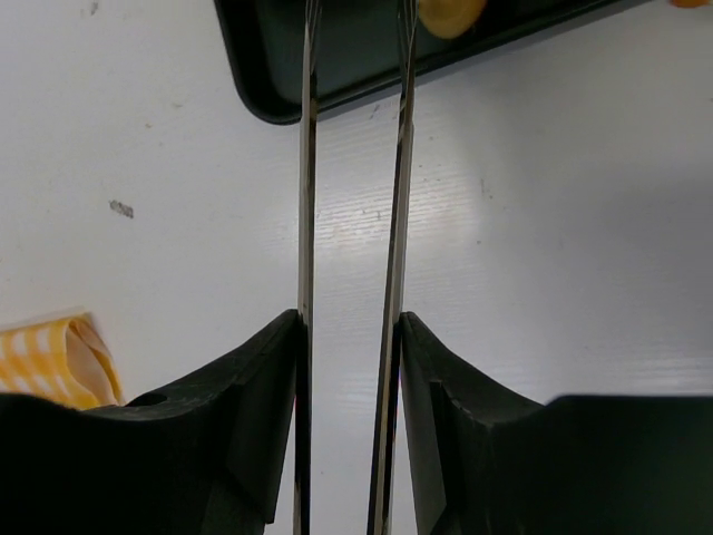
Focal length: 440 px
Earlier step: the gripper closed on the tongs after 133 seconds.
Q1. Depth estimate for the white table located at (x=535, y=279), please.
A1. 25.9cm

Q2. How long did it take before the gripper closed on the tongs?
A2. 133 seconds

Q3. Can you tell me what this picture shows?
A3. A dark gripper holding two long metal tong-like arms reaches over a scuffed white surface toward a black tray with a rounded orange-yellow item in it, with a yellow and white checked cloth off to the left.

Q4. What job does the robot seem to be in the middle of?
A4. Apparently picking up or placing an item at the tray with tongs

Q5. Nearer to camera: the spot at pixel (x=262, y=237), or the spot at pixel (x=51, y=404)?
A5. The spot at pixel (x=51, y=404)

